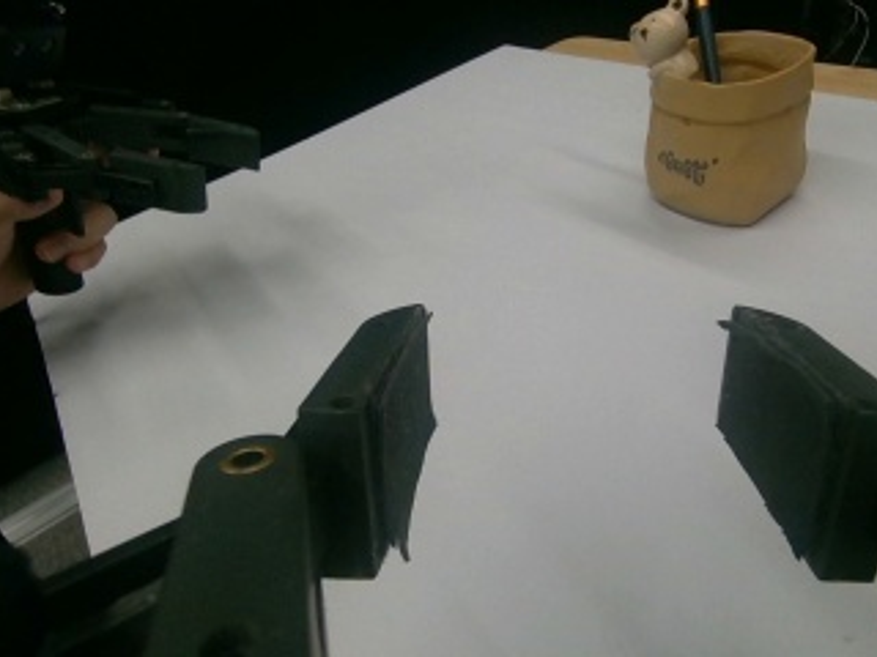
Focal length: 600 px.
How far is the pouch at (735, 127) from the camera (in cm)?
29.4
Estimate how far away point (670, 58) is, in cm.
29.1
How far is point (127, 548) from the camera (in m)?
0.064
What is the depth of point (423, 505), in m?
0.225
